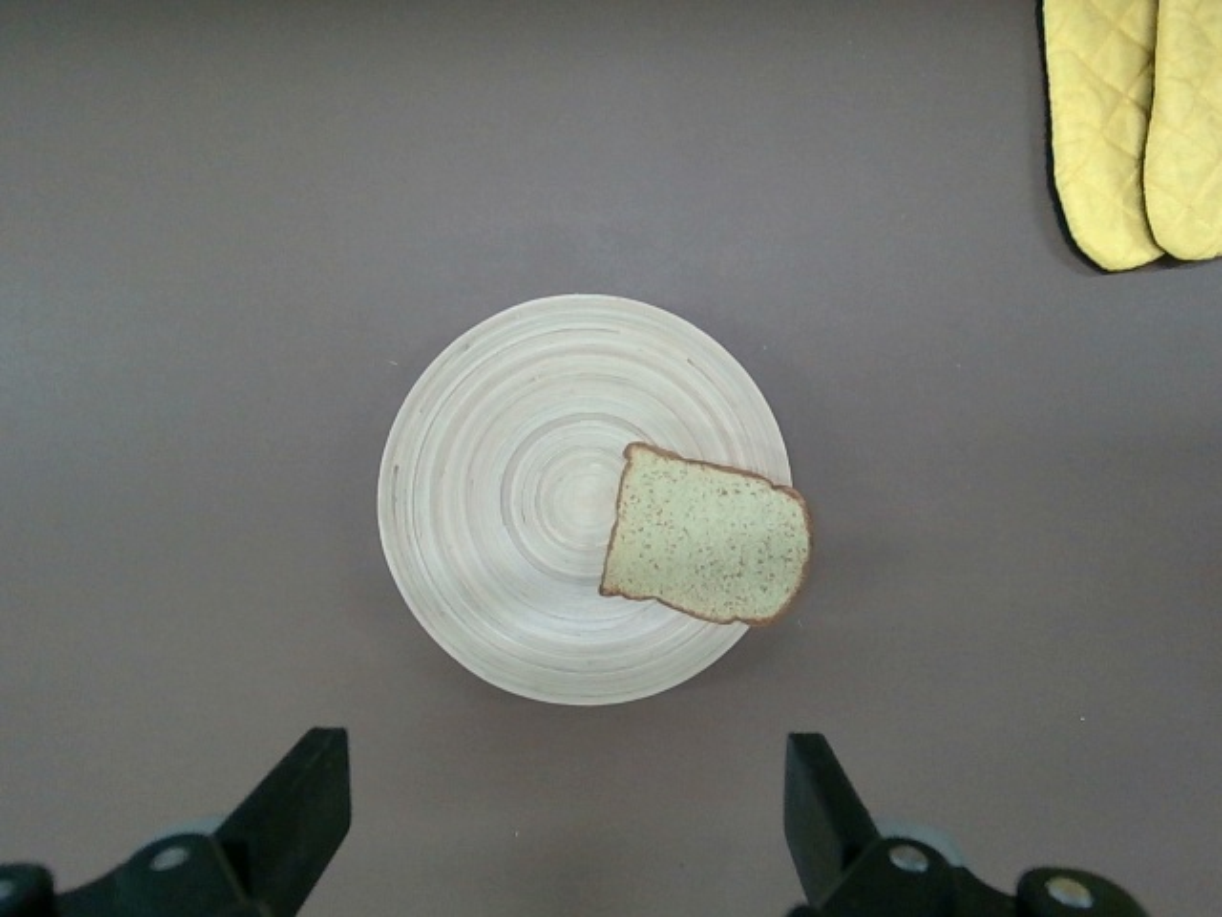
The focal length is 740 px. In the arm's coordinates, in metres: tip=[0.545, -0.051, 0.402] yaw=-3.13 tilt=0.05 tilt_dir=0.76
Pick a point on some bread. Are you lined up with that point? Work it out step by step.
Bread: pixel (711, 539)
Going straight down, the gripper lands at: (620, 489)
Offset right in the picture ≈ 0.064 m
Offset up in the picture ≈ -0.034 m
Picture right, in the arm's axes = (cos(yaw), sin(yaw)) = (cos(-3.13), sin(-3.13)) = (-1.000, -0.012)
Picture up, in the arm's axes = (-sin(yaw), cos(yaw)) = (0.012, -1.000)
Move = offset right × picture right + offset up × picture up = 0.064 × (-1.000, -0.012) + (-0.034) × (0.012, -1.000) = (-0.064, 0.033) m
Goal = tip + move = (0.545, -0.051) + (-0.064, 0.033) = (0.481, -0.018) m
Distance to move = √((-0.064)² + 0.033²) = 0.072 m
Lined up (within 0.02 m)? 0.072 ≥ 0.02, so no
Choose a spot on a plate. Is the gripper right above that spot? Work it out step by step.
Plate: pixel (503, 459)
Going straight down, the gripper lands at: (620, 489)
Offset right in the picture ≈ -0.089 m
Offset up in the picture ≈ 0.023 m
Picture right, in the arm's axes = (cos(yaw), sin(yaw)) = (cos(-3.13), sin(-3.13)) = (-1.000, -0.012)
Picture up, in the arm's axes = (-sin(yaw), cos(yaw)) = (0.012, -1.000)
Move = offset right × picture right + offset up × picture up = -0.089 × (-1.000, -0.012) + 0.023 × (0.012, -1.000) = (0.089, -0.022) m
Goal = tip + move = (0.545, -0.051) + (0.089, -0.022) = (0.634, -0.073) m
Distance to move = √(0.089² + (-0.022)²) = 0.092 m
Lined up (within 0.02 m)? 0.092 ≥ 0.02, so no
